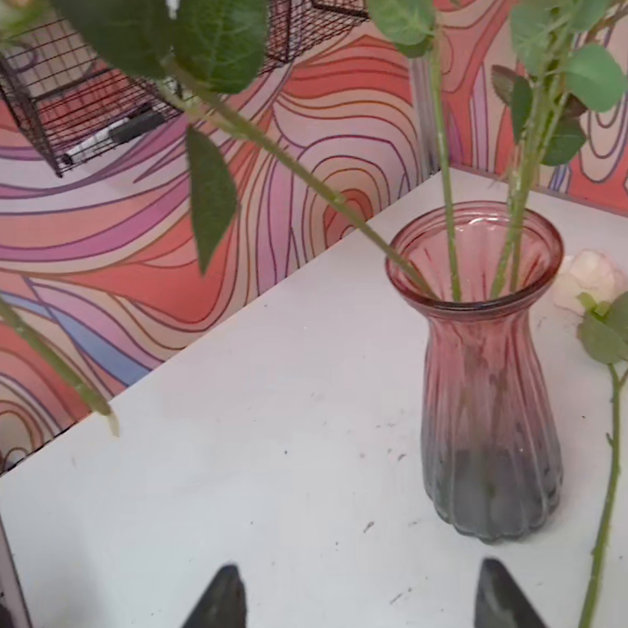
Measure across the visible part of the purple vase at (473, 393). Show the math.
True size ≈ 21.6 cm
Edges: (473, 535), (475, 201)
Size in pixels = √((475 − 473)² + (535 − 201)²) = 334 px
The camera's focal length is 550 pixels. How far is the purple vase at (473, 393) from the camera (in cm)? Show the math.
Distance from the camera = focal length × true size ÷ size in pixels = 550 × 21.6 ÷ 334 = 35.6 cm
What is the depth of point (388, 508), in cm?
44.1
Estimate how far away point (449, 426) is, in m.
0.353
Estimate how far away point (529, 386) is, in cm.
34.2
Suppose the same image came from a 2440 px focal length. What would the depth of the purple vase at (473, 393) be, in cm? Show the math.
Distance from the camera = focal length × true size ÷ size in pixels = 2440 × 21.6 ÷ 334 = 157.8 cm
